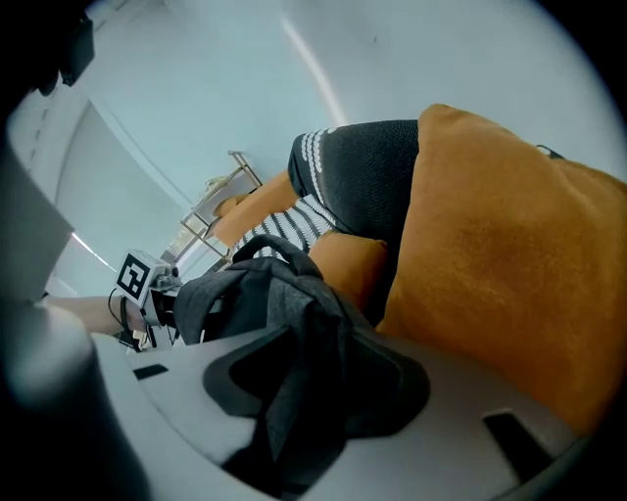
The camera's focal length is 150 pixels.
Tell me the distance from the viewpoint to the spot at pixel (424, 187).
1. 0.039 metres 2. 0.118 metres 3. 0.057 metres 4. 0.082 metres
4
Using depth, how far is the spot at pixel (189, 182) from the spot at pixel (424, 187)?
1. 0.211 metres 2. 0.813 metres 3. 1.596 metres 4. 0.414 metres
3
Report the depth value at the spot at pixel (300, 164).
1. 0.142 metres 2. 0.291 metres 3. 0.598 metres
3
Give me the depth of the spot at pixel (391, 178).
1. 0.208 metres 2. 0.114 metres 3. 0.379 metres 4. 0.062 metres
1
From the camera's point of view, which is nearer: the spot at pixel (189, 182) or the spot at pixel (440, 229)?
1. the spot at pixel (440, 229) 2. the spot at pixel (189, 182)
1
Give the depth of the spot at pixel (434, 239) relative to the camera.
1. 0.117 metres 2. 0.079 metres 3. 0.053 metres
2
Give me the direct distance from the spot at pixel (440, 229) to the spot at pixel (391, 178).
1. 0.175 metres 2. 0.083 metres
1
